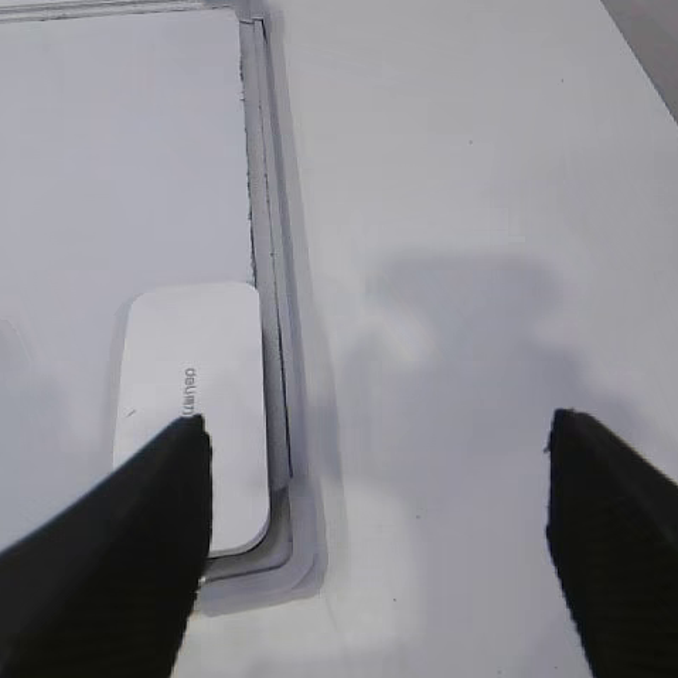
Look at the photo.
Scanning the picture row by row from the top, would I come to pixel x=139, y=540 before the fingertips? No.
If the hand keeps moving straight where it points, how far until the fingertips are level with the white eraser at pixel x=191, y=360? Looks like 0.175 m.
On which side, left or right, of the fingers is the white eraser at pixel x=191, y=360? I'm going with left.
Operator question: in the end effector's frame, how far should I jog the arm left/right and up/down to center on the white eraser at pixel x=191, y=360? It's 0.080 m to the left and 0.074 m down in the gripper's frame.
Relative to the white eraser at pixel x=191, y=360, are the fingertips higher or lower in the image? In the image, the fingertips appear lower than the white eraser at pixel x=191, y=360.
